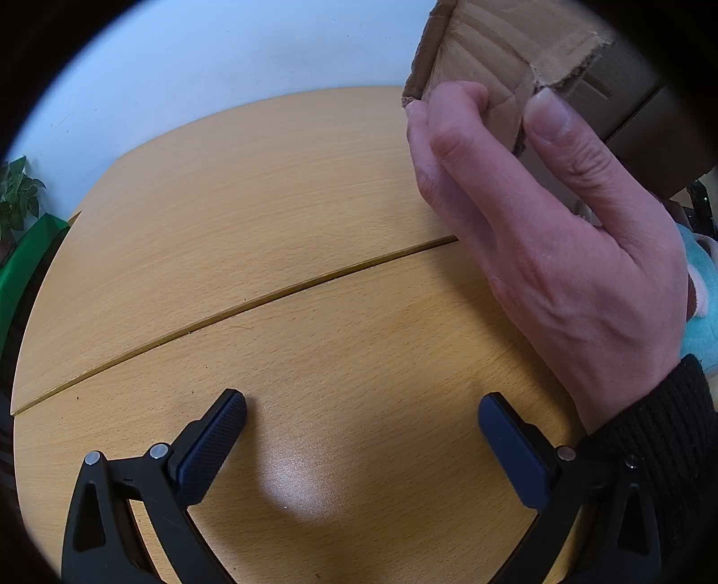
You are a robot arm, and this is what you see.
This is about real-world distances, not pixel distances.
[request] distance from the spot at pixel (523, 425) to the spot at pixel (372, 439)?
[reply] Around 64 millimetres, point to point.
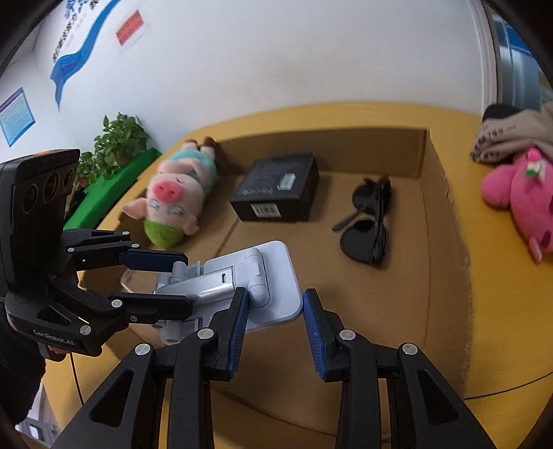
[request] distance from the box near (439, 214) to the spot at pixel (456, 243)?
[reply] Around 61 millimetres, point to point.
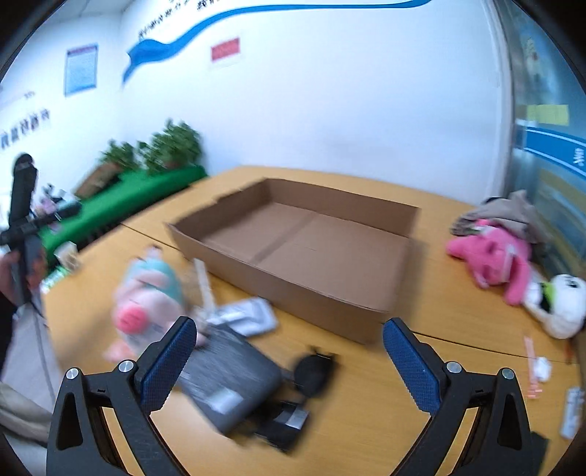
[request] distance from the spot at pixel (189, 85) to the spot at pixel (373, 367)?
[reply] Around 1658 millimetres, point to point.
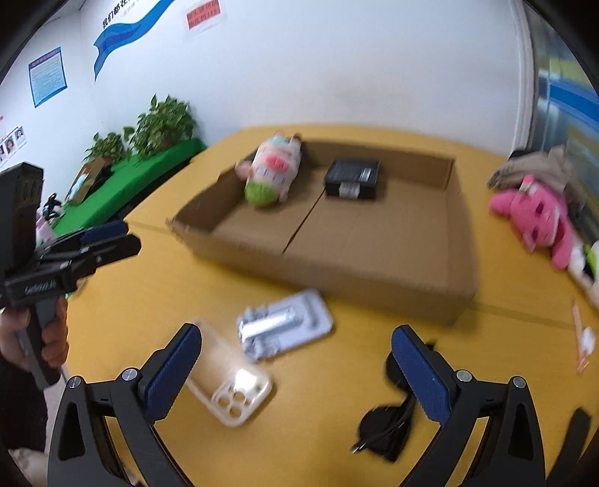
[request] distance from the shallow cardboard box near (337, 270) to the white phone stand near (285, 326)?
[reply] Around 88 millimetres, point to point.
